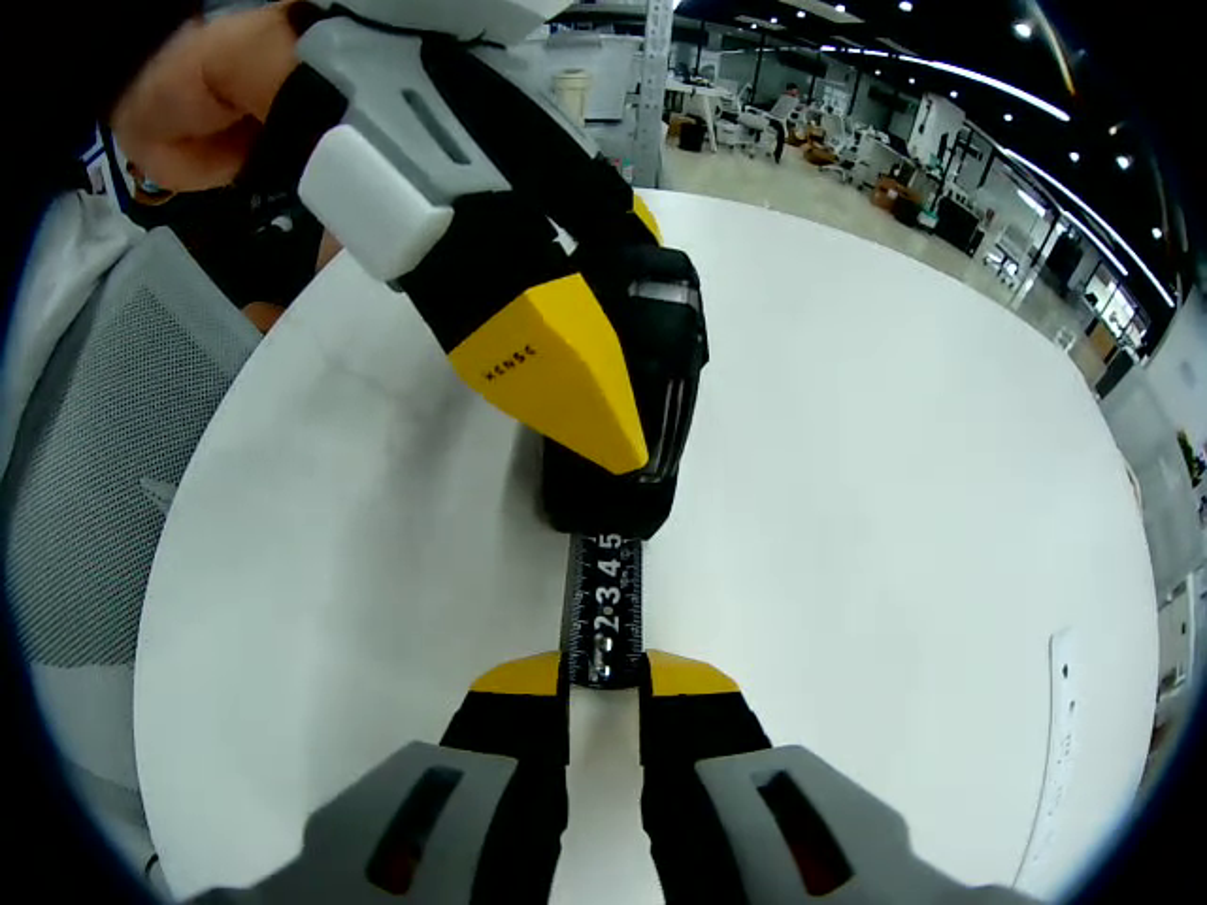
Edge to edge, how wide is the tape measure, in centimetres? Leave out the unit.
2.4

